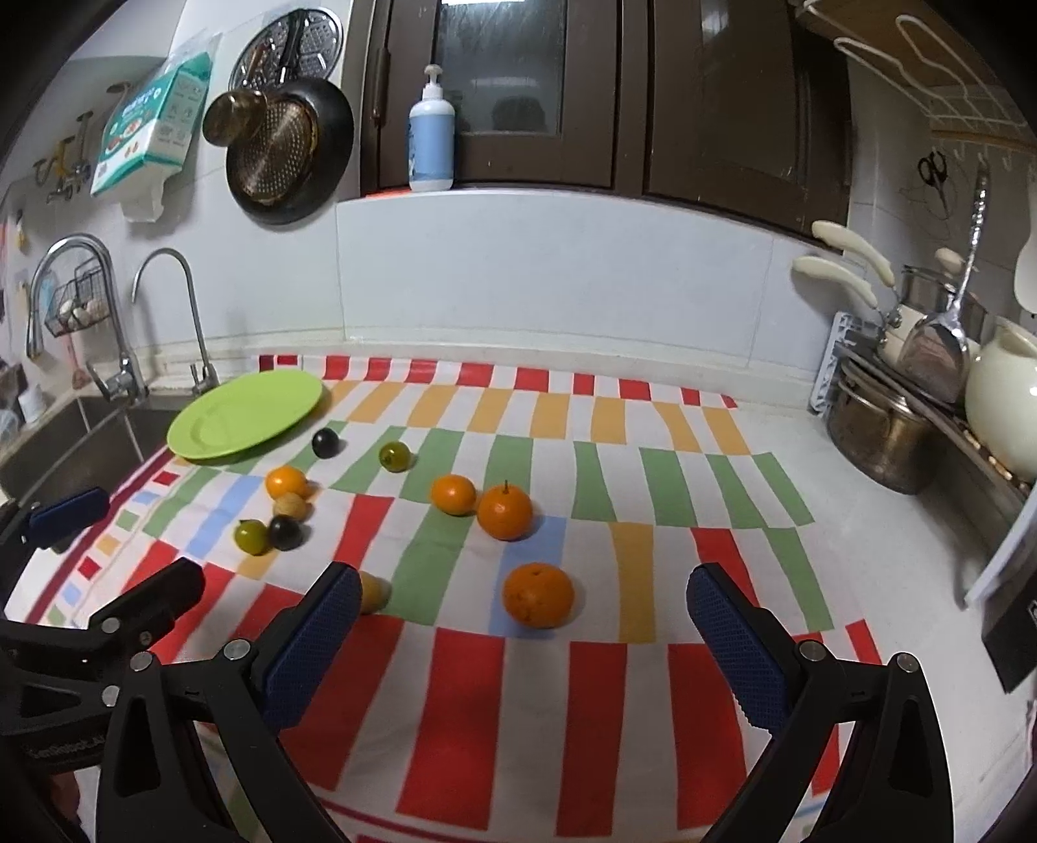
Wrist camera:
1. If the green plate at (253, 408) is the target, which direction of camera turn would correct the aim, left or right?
Left.
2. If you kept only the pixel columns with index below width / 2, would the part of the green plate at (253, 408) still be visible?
Yes.
